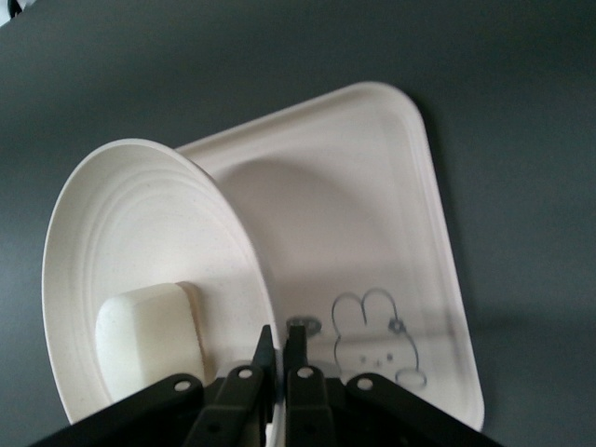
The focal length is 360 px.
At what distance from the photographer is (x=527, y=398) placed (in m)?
0.197

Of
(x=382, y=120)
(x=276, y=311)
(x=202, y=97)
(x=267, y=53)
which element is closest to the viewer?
(x=276, y=311)

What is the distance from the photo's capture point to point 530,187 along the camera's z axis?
192mm

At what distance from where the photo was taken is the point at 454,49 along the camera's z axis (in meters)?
0.202

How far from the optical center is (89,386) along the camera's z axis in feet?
0.658

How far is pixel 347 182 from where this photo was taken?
0.734ft

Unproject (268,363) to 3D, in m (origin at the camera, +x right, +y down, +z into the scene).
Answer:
(-0.011, 0.049, 0.128)

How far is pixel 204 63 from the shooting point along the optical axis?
264 millimetres

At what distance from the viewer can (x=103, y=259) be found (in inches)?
7.87

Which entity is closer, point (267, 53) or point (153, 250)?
point (153, 250)

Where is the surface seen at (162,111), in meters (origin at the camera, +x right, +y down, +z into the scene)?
(-0.108, -0.089, 0.281)

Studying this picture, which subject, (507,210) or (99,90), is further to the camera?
(99,90)

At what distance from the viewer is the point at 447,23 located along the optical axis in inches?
7.97

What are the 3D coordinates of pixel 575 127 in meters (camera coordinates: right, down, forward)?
(0.141, -0.050, 0.183)

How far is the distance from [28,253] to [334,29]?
354 mm

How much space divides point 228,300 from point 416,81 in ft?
0.534

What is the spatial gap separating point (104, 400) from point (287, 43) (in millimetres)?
244

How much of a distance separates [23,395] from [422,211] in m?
0.428

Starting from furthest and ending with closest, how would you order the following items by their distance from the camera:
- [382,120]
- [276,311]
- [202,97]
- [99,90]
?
[99,90]
[202,97]
[382,120]
[276,311]

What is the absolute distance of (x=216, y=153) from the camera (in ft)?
0.853

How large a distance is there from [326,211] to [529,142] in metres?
0.118

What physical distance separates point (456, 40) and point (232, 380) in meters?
0.208
